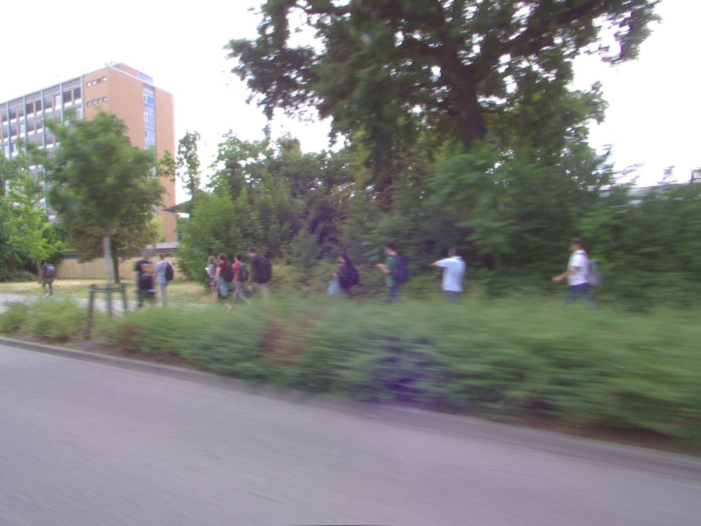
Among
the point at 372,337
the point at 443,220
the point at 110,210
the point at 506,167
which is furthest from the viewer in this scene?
the point at 443,220

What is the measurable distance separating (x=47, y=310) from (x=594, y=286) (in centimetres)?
1151

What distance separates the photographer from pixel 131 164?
8005 millimetres

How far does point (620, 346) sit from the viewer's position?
139 inches

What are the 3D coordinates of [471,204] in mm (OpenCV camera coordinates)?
(2874, -1337, 10327)

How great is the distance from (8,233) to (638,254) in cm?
4537

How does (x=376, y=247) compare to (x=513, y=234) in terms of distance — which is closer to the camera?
(x=513, y=234)

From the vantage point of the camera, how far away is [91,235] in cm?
2758

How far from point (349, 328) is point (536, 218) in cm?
787

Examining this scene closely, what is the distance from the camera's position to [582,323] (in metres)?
4.72

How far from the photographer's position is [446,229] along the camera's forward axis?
1140 cm

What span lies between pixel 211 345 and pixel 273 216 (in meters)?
16.5

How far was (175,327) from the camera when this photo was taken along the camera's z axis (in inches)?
258

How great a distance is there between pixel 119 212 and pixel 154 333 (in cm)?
320

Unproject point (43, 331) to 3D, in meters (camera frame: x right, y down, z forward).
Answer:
(-6.50, 1.39, 8.91)

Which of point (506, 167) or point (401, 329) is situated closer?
point (401, 329)

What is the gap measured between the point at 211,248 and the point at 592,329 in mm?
17748

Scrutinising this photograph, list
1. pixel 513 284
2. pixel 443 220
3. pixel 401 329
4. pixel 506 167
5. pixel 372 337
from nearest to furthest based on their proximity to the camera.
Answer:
pixel 401 329 → pixel 372 337 → pixel 506 167 → pixel 513 284 → pixel 443 220

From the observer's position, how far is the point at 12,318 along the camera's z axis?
398 inches

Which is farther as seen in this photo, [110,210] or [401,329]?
[110,210]

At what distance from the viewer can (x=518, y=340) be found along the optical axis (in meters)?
4.14

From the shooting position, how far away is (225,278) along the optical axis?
11804 mm

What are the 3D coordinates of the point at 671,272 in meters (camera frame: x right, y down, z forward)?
(6.60, 0.20, 9.01)
